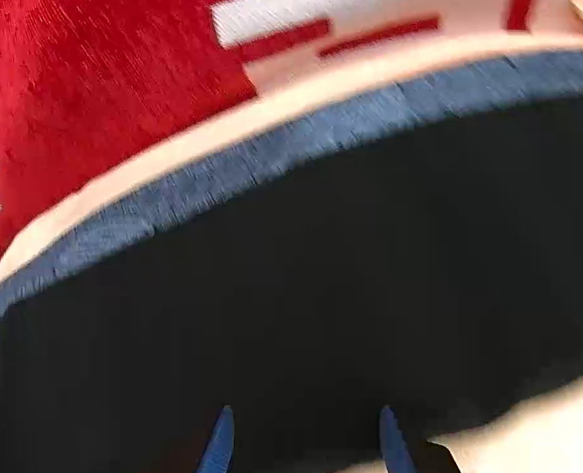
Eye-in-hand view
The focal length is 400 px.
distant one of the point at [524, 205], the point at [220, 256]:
The point at [220, 256].
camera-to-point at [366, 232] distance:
17.0 cm.
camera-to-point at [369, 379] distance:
14.3 cm.
